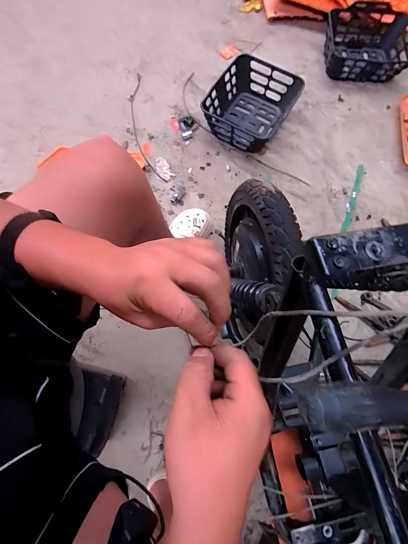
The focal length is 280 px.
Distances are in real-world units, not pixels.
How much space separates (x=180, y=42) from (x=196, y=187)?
0.78 m

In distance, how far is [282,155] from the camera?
44.09 inches

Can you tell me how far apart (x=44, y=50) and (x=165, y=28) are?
21.80 inches

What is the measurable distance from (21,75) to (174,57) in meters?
0.64

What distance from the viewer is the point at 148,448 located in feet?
2.38

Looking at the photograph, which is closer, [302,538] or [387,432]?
[302,538]

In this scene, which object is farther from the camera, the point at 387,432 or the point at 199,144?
the point at 199,144

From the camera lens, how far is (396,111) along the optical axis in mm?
1243

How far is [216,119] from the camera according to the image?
107.4cm

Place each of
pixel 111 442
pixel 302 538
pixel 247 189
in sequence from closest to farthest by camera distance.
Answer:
pixel 302 538 → pixel 247 189 → pixel 111 442

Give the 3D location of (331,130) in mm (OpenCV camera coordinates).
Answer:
(507, -563, 1192)

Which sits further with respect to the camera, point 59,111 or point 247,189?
point 59,111

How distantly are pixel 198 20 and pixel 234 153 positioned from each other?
0.77m

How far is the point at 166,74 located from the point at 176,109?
20.5cm

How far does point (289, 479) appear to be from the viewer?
0.53 m

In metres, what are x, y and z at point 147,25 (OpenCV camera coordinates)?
(-0.260, -1.085, 1.305)

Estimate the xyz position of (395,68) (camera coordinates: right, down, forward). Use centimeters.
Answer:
(76.0, -80.5, 120.9)

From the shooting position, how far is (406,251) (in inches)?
9.41

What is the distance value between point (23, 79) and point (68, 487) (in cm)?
142.3

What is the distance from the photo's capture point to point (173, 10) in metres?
1.37

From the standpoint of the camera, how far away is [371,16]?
1.31 meters

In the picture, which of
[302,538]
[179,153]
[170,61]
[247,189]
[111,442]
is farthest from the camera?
[170,61]

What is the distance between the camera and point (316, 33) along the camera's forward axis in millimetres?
1364
